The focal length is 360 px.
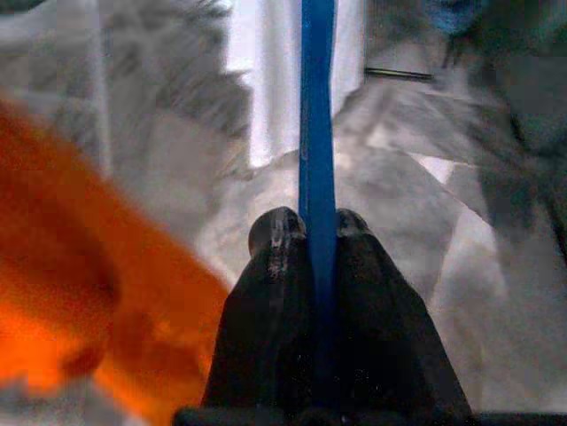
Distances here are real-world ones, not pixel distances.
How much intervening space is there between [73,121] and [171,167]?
0.343 metres

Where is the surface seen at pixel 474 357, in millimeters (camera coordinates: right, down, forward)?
(379, 294, 709)

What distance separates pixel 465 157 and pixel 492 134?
0.145 meters

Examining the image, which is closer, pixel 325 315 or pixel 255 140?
pixel 325 315

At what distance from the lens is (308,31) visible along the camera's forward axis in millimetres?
90

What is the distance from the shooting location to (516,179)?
0.961 meters

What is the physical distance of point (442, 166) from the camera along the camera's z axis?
3.210ft

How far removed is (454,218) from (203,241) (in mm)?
612

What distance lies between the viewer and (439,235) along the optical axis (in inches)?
33.86

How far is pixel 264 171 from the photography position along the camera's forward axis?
3.113ft

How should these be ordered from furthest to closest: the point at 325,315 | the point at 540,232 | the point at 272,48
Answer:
the point at 540,232, the point at 272,48, the point at 325,315

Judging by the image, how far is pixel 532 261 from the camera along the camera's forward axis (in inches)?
33.08

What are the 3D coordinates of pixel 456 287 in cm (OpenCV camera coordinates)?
(38.4, 17.6, 79.4)

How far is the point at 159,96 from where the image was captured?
3.657 ft

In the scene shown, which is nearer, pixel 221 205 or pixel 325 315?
pixel 325 315

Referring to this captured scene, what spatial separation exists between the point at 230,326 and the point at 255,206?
0.828 metres

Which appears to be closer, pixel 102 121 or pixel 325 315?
pixel 325 315

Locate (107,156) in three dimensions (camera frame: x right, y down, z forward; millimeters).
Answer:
(-432, -127, 889)

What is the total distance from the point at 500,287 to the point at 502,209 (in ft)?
0.699

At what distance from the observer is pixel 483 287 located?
799 mm

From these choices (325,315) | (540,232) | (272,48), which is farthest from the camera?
(540,232)

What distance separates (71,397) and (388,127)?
991 millimetres

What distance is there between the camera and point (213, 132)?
1.026m
